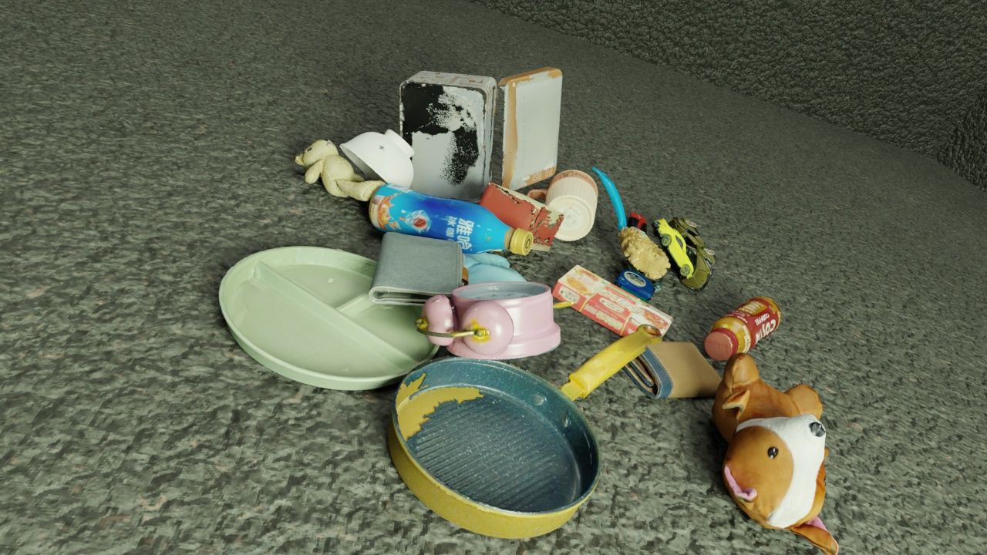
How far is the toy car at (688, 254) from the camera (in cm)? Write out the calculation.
Endpoints: (664, 218), (701, 289)
Actual span ≈ 12.9 cm
Apparent span = √((701 - 664)² + (289 - 218)²) = 80 px
Focal length ≈ 710 px
Distance from the camera = focal length × actual span / apparent span = 710 × 12.9 / 80 = 114.5 cm
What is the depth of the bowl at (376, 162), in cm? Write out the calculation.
Endpoints: (339, 146), (413, 165)
Actual span ≈ 10.8 cm
Apparent span = √((413 - 339)² + (165 - 146)²) = 76 px
Distance from the camera = focal length × actual span / apparent span = 710 × 10.8 / 76 = 100.9 cm
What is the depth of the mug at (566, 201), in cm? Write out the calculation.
Endpoints: (554, 176), (588, 233)
Actual span ≈ 10.6 cm
Apparent span = √((588 - 554)² + (233 - 176)²) = 66 px
Distance from the camera = focal length × actual span / apparent span = 710 × 10.6 / 66 = 114.0 cm
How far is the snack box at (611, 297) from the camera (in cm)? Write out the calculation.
Endpoints: (561, 276), (664, 334)
Actual span ≈ 15.8 cm
Apparent span = √((664 - 561)² + (334 - 276)²) = 118 px
Distance from the camera = focal length × actual span / apparent span = 710 × 15.8 / 118 = 95.1 cm
